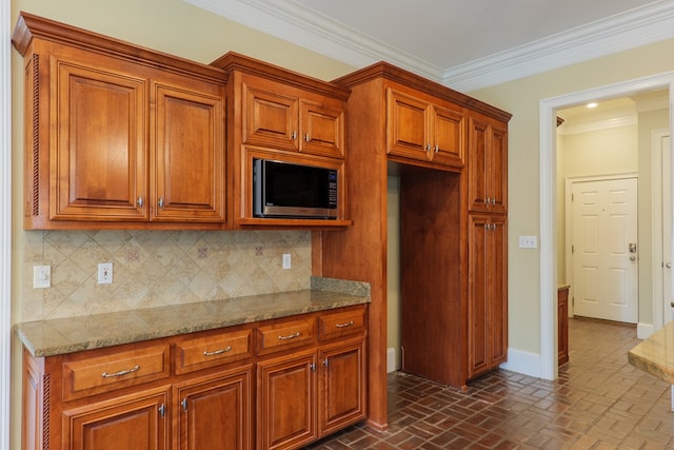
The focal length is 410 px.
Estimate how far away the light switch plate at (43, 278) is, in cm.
216.4
